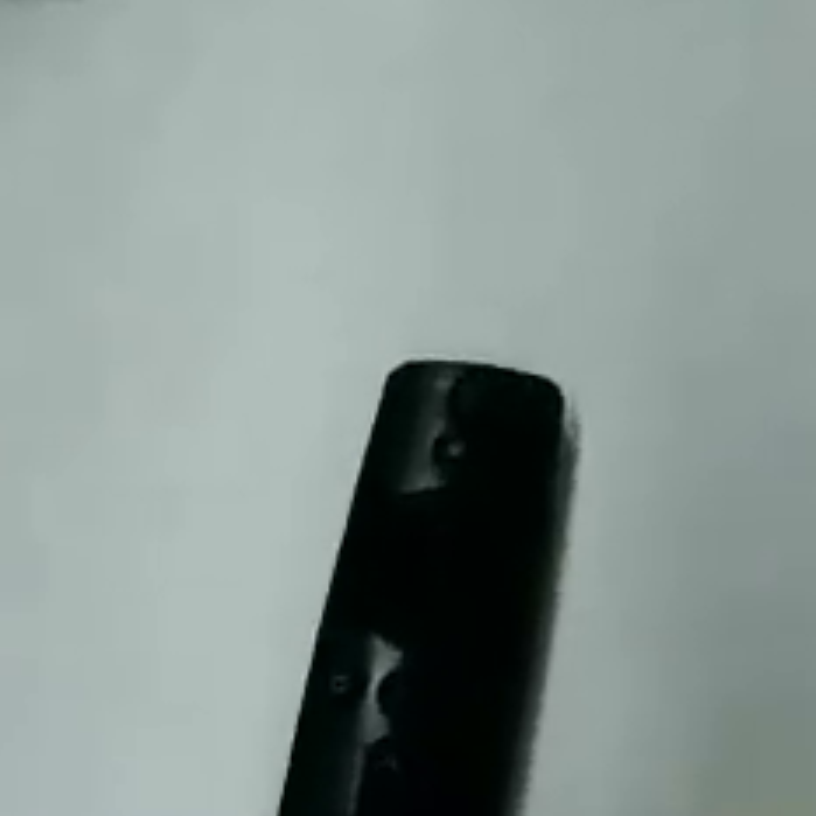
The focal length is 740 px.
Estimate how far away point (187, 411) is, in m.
0.165
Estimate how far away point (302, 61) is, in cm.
22.1
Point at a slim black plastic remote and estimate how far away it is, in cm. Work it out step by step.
Pixel: (408, 765)
Edge pixels: (300, 727), (519, 776)
Size in the image = √((519 - 300)² + (776 - 727)²) = 224 px
Real size ≈ 4.0 cm
Depth = focal length × real size / size in the image = 740 × 4.0 / 224 = 13.2 cm
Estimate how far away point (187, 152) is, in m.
0.204
